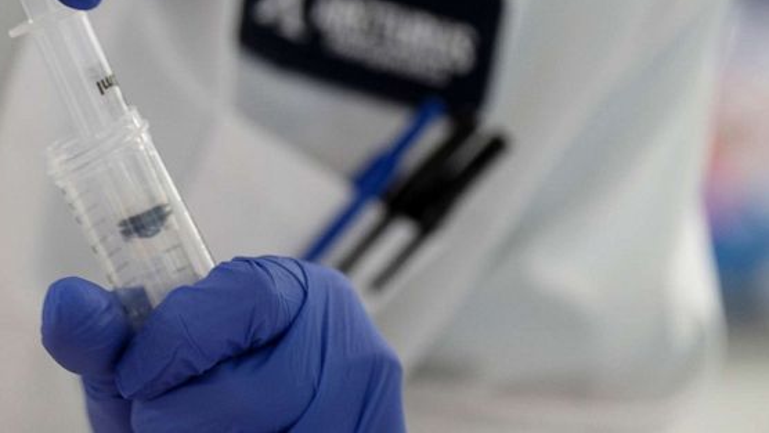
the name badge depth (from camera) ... 78.6 cm.
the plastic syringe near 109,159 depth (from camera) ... 59.8 cm.
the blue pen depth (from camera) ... 78.4 cm.
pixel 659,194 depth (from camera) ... 84.1 cm.
